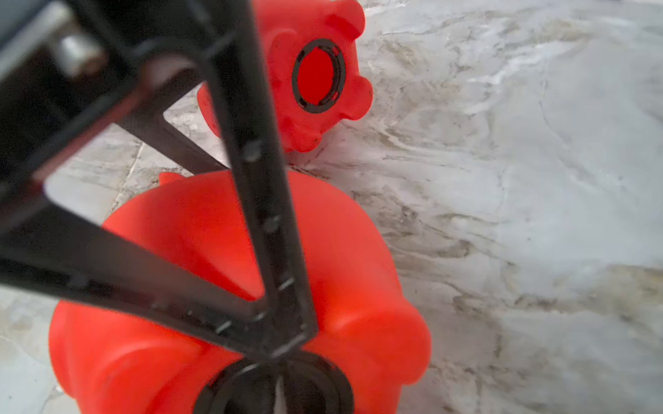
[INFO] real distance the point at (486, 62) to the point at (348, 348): 32.6cm
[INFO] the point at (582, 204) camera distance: 22.2cm
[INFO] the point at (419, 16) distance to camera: 42.0cm
